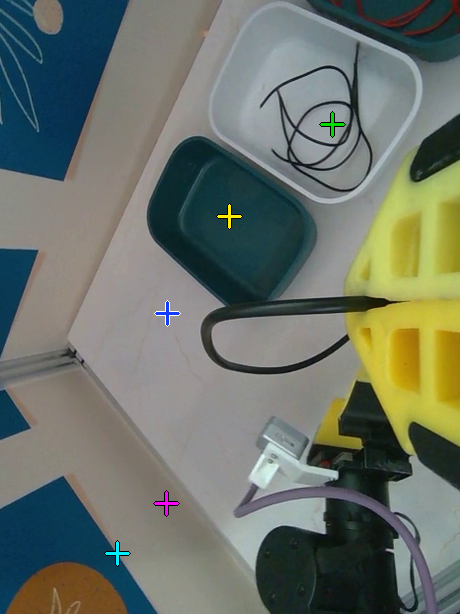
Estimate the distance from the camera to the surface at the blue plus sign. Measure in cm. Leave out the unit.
65.8
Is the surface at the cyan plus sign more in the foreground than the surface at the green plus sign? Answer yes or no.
no
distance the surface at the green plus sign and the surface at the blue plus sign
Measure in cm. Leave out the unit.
37.7
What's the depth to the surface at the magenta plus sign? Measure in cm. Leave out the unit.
70.1
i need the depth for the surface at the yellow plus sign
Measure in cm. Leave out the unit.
57.5
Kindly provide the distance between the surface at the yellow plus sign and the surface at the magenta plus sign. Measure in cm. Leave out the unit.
52.1
